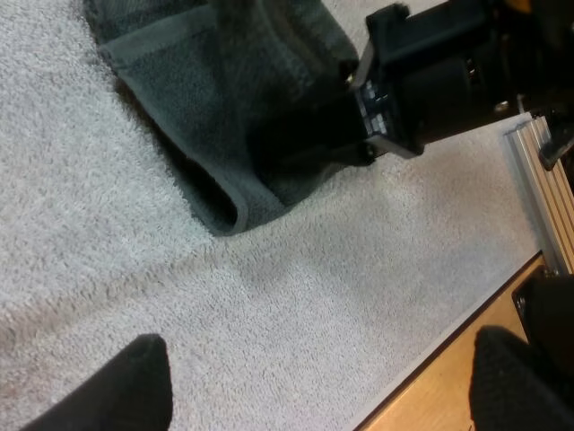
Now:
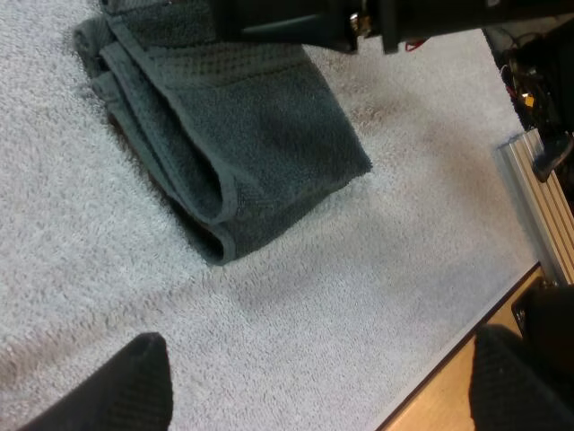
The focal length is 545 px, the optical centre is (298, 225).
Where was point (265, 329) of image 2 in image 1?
[266, 307]
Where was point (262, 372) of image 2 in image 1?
[262, 348]
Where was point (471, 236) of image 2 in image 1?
[474, 222]
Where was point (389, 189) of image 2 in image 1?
[395, 171]
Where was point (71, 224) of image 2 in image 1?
[73, 192]
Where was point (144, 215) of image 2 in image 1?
[147, 186]
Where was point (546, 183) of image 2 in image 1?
[552, 172]
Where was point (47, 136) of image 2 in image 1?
[50, 101]
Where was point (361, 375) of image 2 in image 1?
[361, 356]
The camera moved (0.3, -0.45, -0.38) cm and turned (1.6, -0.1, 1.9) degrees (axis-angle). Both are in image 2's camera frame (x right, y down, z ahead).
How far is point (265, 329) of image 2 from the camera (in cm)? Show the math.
Same point in image 1: (266, 307)
Lens distortion: small
Corrected for the turn = (266, 307) rotated by (-1.6, 0.1, -1.9) degrees = (270, 324)
Disparity in x = 270 - 265 = 5 px, too small to triangulate
Estimated depth ~ 32.1 cm
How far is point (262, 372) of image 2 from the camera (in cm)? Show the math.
Same point in image 1: (262, 348)
Lens distortion: small
Corrected for the turn = (262, 348) rotated by (-1.6, 0.1, -1.9) degrees = (267, 365)
Disparity in y = 365 - 372 = -7 px, too small to triangulate
Estimated depth ~ 31.2 cm
